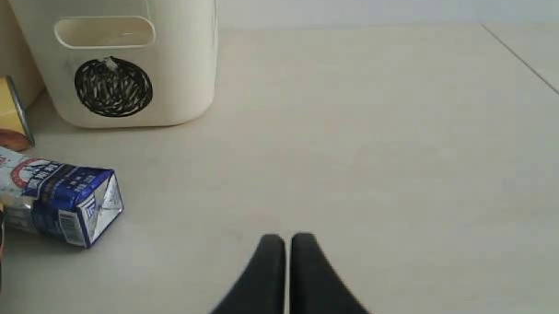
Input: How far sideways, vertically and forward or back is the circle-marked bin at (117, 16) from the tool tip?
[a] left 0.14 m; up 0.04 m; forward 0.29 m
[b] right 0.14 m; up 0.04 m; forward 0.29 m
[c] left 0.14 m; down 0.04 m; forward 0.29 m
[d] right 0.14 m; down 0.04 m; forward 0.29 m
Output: a
